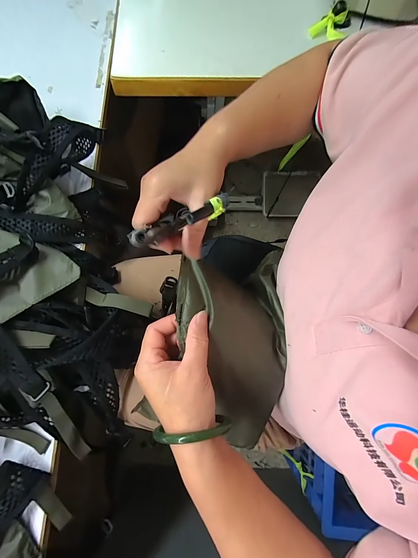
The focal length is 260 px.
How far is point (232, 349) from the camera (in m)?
0.246
